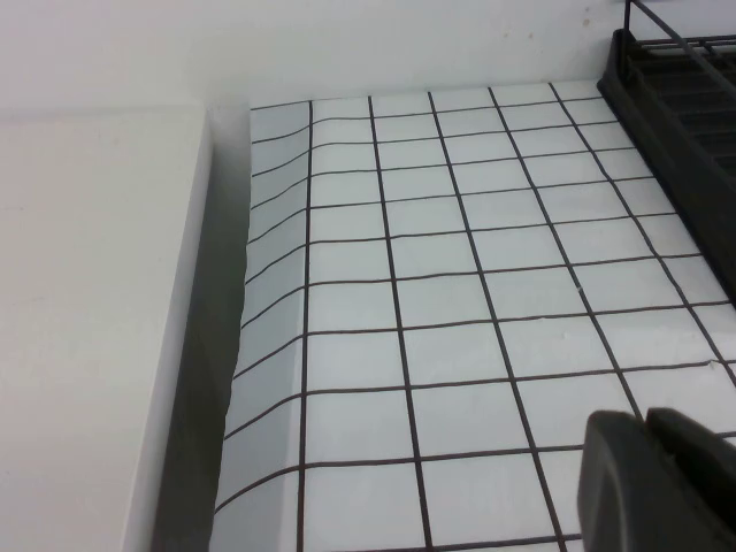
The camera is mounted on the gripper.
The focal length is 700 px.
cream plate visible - NO
